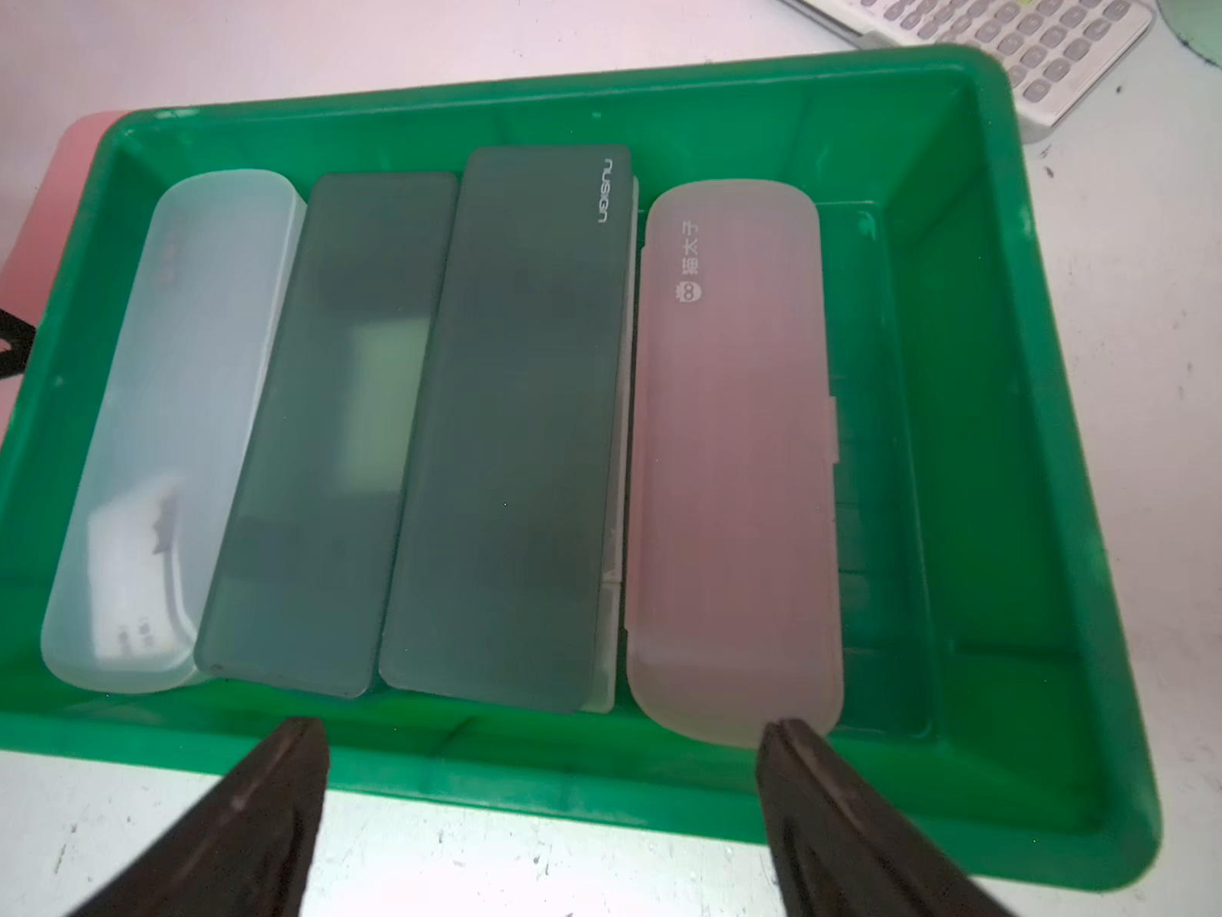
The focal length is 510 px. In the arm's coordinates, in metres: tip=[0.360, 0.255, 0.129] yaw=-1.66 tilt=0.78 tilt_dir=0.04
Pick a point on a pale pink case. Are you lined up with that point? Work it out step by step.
Pale pink case: at (733, 445)
Going straight down, the gripper lands at: (589, 701)
Error right in the picture ≈ 0.057 m
Error up in the picture ≈ 0.086 m
Picture right, in the arm's axes = (cos(yaw), sin(yaw)) = (cos(-1.66), sin(-1.66)) = (-0.089, -0.996)
Picture up, in the arm's axes = (-sin(yaw), cos(yaw)) = (0.996, -0.089)
Move = error right × picture right + error up × picture up = 0.057 × (-0.089, -0.996) + 0.086 × (0.996, -0.089) = (0.081, -0.064) m
Target = tip + move = (0.360, 0.255) + (0.081, -0.064) = (0.441, 0.191) m
Length of the move = √(0.081² + (-0.064)²) = 0.103 m
Lined up (within 0.02 m)? 0.103 ≥ 0.02, so no
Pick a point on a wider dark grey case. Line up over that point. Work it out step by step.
Wider dark grey case: at (509, 429)
Going straight down, the gripper lands at: (589, 701)
Error right in the picture ≈ -0.030 m
Error up in the picture ≈ 0.087 m
Picture right, in the arm's axes = (cos(yaw), sin(yaw)) = (cos(-1.66), sin(-1.66)) = (-0.089, -0.996)
Picture up, in the arm's axes = (-sin(yaw), cos(yaw)) = (0.996, -0.089)
Move = error right × picture right + error up × picture up = -0.030 × (-0.089, -0.996) + 0.087 × (0.996, -0.089) = (0.089, 0.022) m
Target = tip + move = (0.360, 0.255) + (0.089, 0.022) = (0.449, 0.277) m
Length of the move = √(0.089² + 0.022²) = 0.092 m
Lined up already (within 0.02 m)? 0.092 ≥ 0.02, so no
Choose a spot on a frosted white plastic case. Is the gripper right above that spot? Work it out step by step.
Frosted white plastic case: at (176, 413)
Going straight down, the gripper lands at: (589, 701)
Error right in the picture ≈ -0.178 m
Error up in the picture ≈ 0.102 m
Picture right, in the arm's axes = (cos(yaw), sin(yaw)) = (cos(-1.66), sin(-1.66)) = (-0.089, -0.996)
Picture up, in the arm's axes = (-sin(yaw), cos(yaw)) = (0.996, -0.089)
Move = error right × picture right + error up × picture up = -0.178 × (-0.089, -0.996) + 0.102 × (0.996, -0.089) = (0.117, 0.168) m
Target = tip + move = (0.360, 0.255) + (0.117, 0.168) = (0.477, 0.423) m
Length of the move = √(0.117² + 0.168²) = 0.205 m
Lined up (within 0.02 m)? 0.205 ≥ 0.02, so no
